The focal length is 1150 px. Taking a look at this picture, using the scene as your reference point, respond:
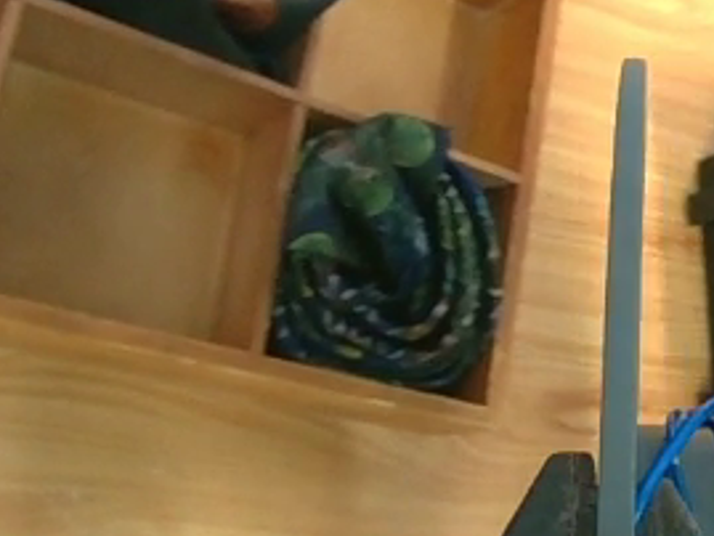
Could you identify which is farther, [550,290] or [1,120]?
[550,290]

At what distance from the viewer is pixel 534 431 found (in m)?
0.451

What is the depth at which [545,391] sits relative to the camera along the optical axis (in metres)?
0.455

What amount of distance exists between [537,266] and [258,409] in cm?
13.0

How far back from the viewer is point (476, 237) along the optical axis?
0.396m

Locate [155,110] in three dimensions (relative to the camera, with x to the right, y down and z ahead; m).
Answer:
(-0.063, -0.051, 0.401)

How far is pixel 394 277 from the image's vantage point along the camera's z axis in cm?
36.6

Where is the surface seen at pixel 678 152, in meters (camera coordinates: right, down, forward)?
(0.145, -0.053, 0.507)

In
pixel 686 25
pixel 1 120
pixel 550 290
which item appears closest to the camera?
pixel 1 120

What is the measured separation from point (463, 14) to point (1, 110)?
0.176m

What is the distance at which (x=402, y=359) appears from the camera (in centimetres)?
37.2

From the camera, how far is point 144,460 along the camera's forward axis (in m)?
0.385

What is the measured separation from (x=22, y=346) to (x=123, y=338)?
0.044 meters

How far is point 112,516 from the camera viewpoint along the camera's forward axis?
0.377 m

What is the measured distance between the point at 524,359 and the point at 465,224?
0.090 m

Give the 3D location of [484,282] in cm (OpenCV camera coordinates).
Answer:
(4.4, 0.5, 39.4)

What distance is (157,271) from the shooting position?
39.2 cm

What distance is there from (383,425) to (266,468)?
0.151ft

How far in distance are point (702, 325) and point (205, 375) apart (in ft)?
0.741

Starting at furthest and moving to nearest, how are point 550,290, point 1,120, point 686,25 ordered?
point 686,25 > point 550,290 > point 1,120

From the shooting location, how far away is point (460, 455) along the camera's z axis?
0.435 meters

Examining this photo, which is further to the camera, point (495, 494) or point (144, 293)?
point (495, 494)
